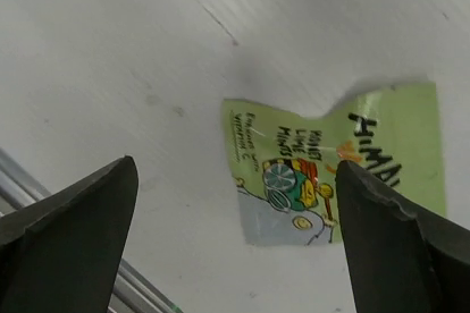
Question: how far are the fingertips from the green packet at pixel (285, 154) (centimeters)? A rough figure will do. Use a full sentence.
Answer: From the end effector fingertips to the green packet it is 7 cm.

